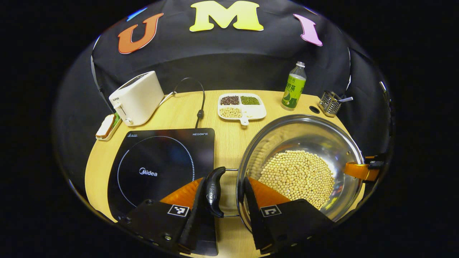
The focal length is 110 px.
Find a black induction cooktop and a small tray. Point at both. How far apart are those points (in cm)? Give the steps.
Black induction cooktop: pixel (165, 157), depth ~ 19.6 cm
Small tray: pixel (254, 111), depth ~ 34.2 cm
Difference in the image plane ~ 23.9 cm
Depth difference = 34.2 - 19.6 = 14.6 cm
Straight-line distance = sqrt(difference in the image plane**2 + depth difference**2) = sqrt(23.9**2 + 14.6**2) = 28.0 cm
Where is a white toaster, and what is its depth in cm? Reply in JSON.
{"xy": [136, 98], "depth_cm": 25.5}
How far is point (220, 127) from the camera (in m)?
0.314
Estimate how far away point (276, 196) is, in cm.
8.2
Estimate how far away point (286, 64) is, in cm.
43.3
